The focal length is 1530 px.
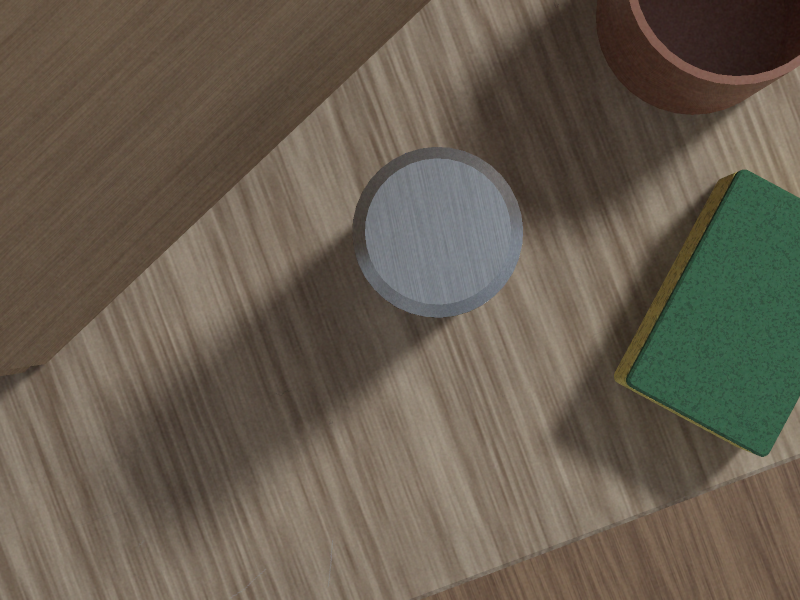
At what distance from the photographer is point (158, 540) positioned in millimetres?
603

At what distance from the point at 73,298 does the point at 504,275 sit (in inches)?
6.17

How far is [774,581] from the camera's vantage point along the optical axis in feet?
4.271

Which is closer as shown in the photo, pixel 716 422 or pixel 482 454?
pixel 716 422

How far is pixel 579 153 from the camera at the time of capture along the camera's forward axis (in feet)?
1.982

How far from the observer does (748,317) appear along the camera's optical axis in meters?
0.565

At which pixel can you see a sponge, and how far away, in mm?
(728,319), 565 mm

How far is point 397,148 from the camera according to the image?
60.4cm

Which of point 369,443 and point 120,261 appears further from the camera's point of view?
point 369,443

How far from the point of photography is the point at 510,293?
604mm

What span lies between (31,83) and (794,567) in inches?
44.02

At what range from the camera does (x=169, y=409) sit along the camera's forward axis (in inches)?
23.76

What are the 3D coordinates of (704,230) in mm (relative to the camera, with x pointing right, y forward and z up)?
(114, 573, 26)

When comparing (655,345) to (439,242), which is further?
(655,345)

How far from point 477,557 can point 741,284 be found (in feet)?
0.488

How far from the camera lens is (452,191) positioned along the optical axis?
0.470 m

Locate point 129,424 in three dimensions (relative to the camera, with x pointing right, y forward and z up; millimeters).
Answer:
(-107, 603, -49)

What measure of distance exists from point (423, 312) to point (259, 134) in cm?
11.6
